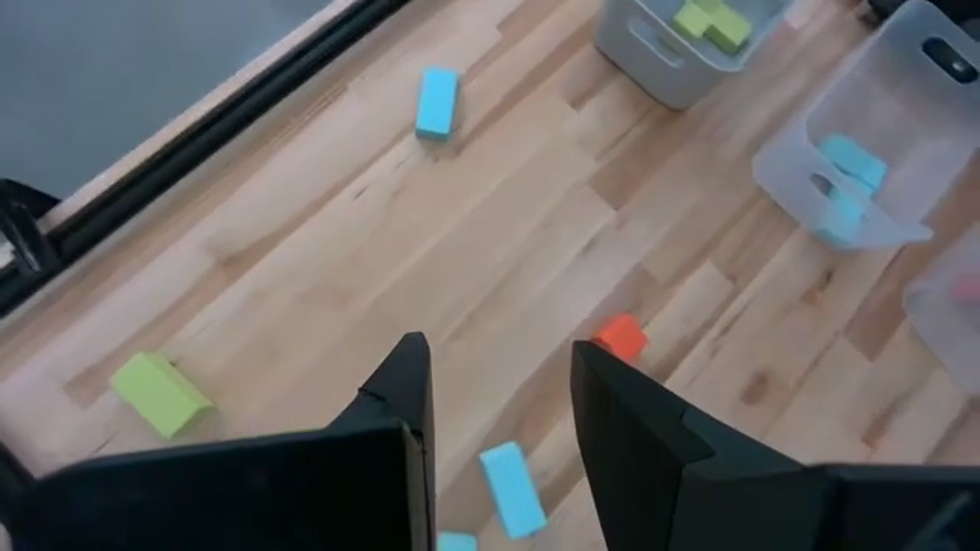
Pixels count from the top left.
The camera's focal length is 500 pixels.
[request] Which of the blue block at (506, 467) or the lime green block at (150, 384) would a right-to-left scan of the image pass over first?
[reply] the blue block
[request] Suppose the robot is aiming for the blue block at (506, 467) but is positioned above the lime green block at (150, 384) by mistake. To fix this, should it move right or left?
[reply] right
